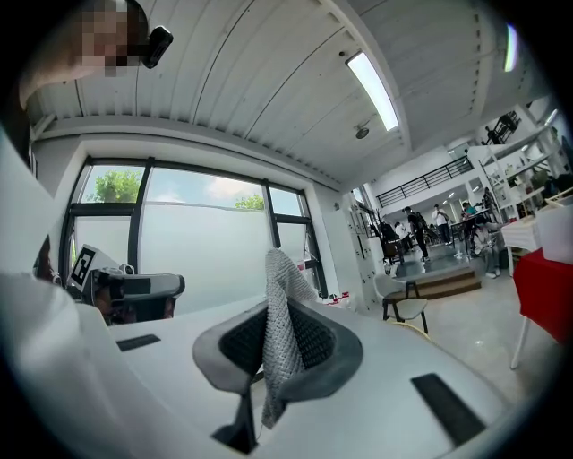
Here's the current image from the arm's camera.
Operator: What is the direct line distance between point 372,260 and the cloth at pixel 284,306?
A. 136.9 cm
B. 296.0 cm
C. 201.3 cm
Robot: B. 296.0 cm
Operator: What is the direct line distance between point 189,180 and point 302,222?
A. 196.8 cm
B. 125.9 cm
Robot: A. 196.8 cm
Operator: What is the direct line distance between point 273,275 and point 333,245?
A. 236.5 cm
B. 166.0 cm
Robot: A. 236.5 cm
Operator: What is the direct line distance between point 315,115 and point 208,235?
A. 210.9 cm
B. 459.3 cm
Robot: A. 210.9 cm
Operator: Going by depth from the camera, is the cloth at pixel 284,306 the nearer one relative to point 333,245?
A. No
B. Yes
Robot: B. Yes
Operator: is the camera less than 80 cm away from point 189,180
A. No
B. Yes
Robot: A. No
